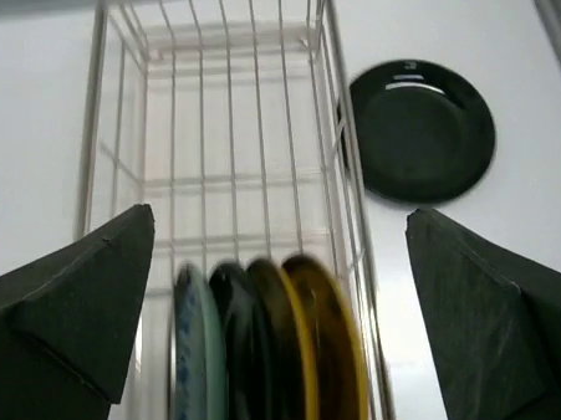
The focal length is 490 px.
<question>To centre the teal plate @ (194, 363) in the shot, which way should the camera pan, left or right?</question>
<answer>left</answer>
<question>The teal plate @ (194, 363) would fall on which page of a book spread, left or right, if the image is printed as-is?</question>
<answer>left</answer>
